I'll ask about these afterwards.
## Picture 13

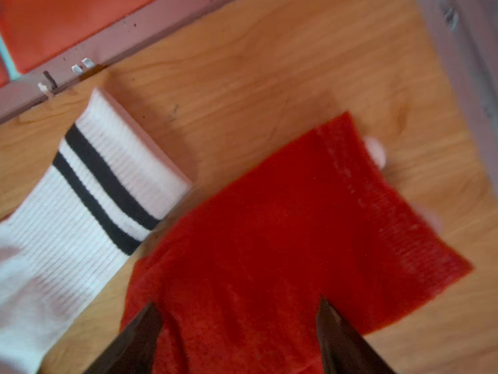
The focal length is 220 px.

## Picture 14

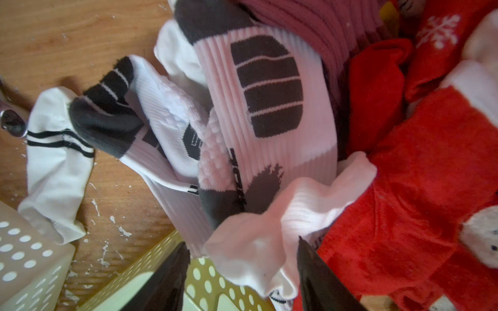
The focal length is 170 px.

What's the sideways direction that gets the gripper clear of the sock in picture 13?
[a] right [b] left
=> [a] right
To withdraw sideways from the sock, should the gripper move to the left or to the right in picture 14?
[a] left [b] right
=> [b] right
